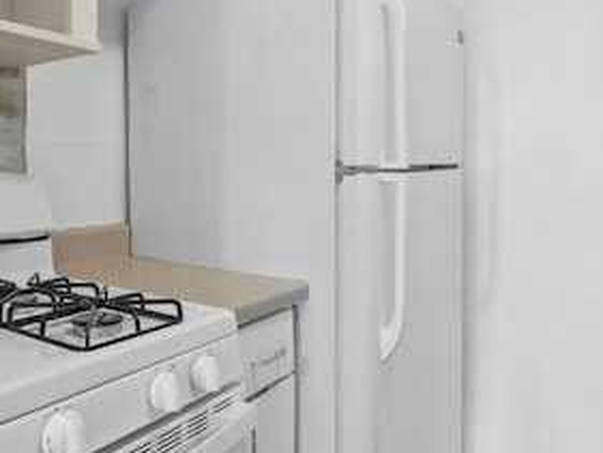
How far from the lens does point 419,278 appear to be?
5.34 feet

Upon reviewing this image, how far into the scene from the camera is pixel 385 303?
1461 mm

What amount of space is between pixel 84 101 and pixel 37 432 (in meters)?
1.17

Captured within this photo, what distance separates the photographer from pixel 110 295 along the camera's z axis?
3.97 ft

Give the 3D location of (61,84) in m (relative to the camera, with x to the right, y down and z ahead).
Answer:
(-0.67, -0.40, 1.59)

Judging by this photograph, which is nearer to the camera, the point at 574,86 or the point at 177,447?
the point at 177,447

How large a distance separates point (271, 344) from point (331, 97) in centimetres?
56

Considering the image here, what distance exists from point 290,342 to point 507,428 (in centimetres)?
106

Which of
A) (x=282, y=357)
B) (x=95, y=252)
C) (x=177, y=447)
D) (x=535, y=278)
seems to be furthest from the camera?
(x=535, y=278)

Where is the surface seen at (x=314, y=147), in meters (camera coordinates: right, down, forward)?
(0.02, -0.19, 1.39)

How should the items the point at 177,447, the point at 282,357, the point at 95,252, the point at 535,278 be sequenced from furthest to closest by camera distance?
the point at 535,278, the point at 95,252, the point at 282,357, the point at 177,447

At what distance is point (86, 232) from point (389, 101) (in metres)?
0.90

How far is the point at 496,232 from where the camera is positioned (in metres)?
2.06

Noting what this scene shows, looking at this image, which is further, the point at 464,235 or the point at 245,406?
the point at 464,235

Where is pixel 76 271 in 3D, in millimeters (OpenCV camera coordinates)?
(-608, 117, 1580)

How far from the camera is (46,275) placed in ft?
4.48

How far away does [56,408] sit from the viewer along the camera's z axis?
75 cm

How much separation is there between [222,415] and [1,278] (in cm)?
61

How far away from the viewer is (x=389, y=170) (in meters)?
1.43

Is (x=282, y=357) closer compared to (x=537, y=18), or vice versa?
(x=282, y=357)

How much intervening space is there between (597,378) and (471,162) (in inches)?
29.2

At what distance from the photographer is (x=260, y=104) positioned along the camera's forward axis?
4.78 ft

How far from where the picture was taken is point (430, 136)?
1.67 meters
